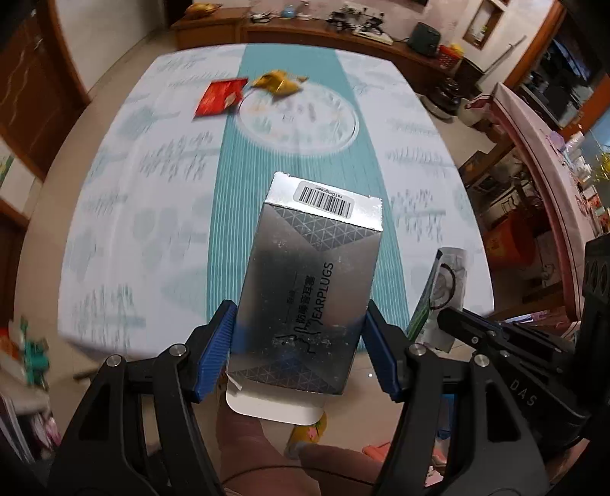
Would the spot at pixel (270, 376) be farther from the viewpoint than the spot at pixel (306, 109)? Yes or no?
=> No
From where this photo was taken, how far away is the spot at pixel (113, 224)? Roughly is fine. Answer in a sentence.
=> I'd estimate 25 cm.
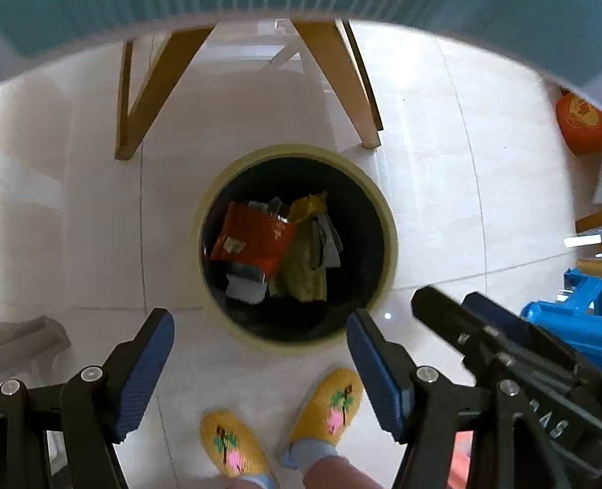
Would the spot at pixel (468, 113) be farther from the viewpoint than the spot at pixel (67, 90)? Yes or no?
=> Yes
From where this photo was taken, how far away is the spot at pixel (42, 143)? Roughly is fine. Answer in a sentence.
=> I'd estimate 45 cm.
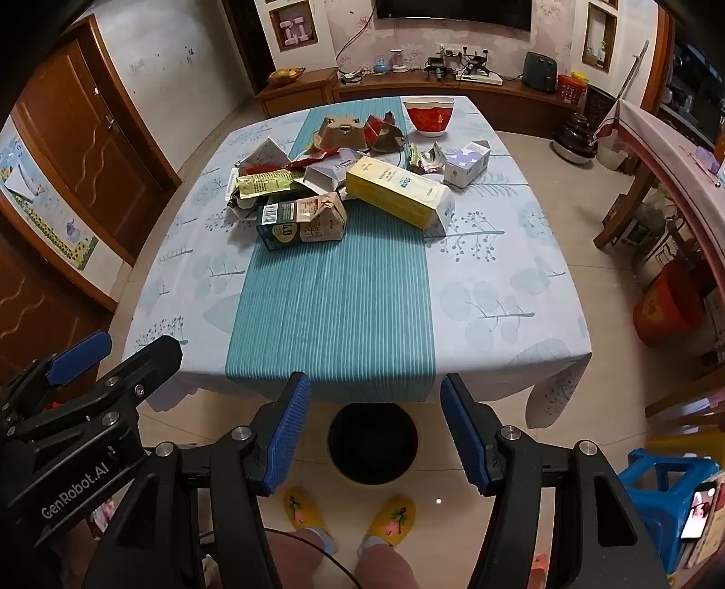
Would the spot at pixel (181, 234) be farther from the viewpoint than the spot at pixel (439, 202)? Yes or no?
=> Yes
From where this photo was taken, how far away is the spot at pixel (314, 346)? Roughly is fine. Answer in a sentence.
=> I'd estimate 28 cm.
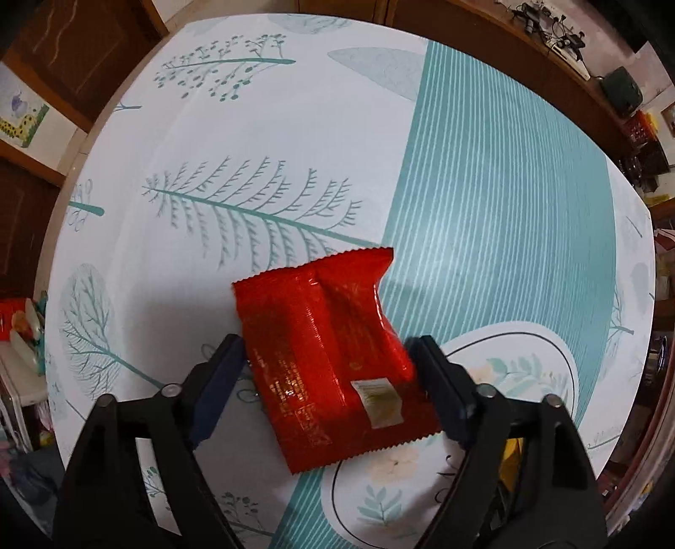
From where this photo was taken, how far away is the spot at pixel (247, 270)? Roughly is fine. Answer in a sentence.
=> I'd estimate 13 cm.
